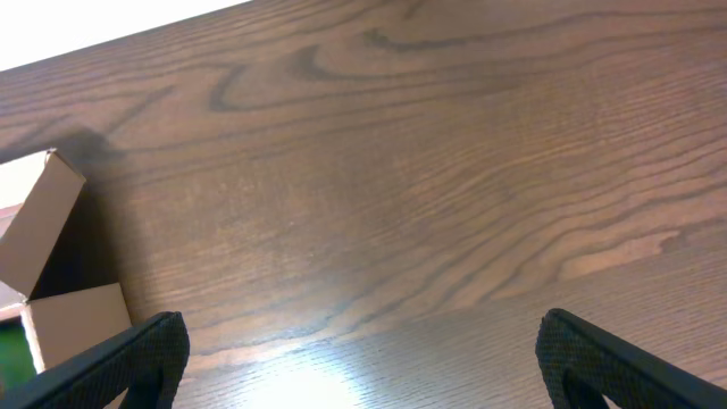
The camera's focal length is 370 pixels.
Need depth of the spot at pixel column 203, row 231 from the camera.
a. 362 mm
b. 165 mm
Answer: a
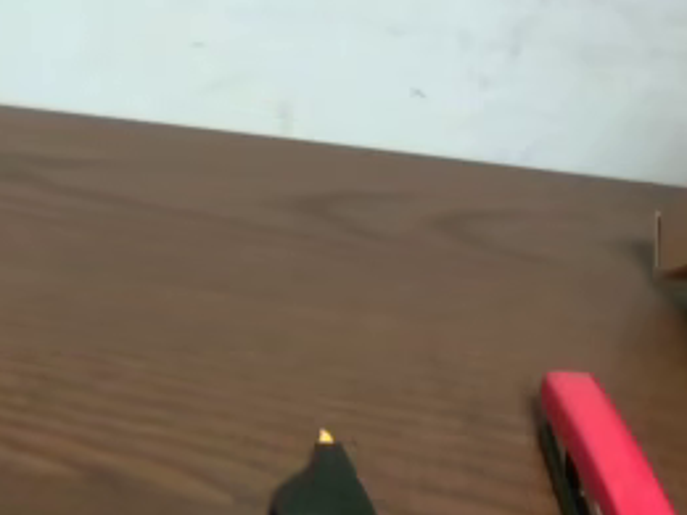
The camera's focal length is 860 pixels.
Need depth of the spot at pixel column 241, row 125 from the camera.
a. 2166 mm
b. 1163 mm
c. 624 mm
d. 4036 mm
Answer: c
